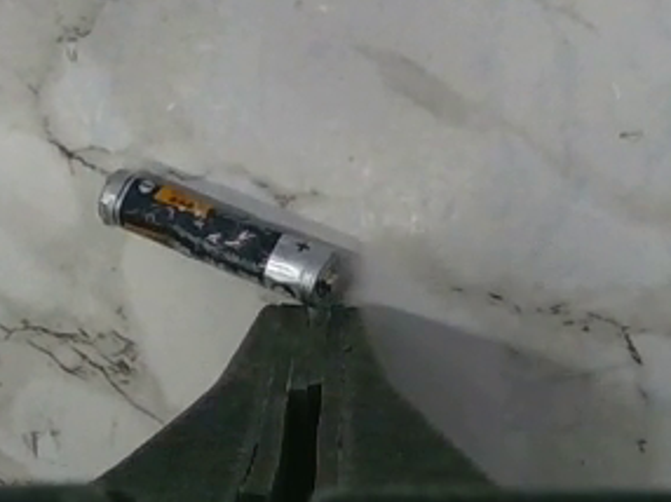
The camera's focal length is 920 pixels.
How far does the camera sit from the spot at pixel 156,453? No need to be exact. That's 9 cm.
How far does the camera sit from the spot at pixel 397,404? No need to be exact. That's 10 cm.
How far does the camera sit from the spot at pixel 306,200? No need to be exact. That's 15 cm.
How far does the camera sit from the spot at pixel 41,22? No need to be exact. That's 16 cm.
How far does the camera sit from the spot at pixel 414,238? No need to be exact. That's 14 cm.
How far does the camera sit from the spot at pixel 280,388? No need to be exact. That's 11 cm.
